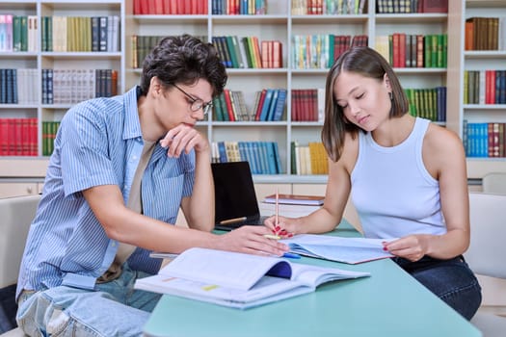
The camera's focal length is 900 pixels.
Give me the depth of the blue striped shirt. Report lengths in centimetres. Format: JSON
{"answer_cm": 212}
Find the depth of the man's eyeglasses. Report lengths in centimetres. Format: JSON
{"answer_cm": 232}
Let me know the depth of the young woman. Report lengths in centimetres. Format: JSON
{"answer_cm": 245}
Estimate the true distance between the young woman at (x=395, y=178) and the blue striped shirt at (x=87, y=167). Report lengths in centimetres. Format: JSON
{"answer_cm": 85}
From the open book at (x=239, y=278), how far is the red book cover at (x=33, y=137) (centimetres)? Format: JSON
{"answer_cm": 311}
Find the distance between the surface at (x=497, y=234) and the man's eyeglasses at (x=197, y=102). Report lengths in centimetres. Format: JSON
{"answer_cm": 90}
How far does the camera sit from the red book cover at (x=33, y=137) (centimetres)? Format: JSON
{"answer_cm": 462}
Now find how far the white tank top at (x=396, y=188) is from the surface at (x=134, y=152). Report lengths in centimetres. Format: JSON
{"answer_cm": 72}
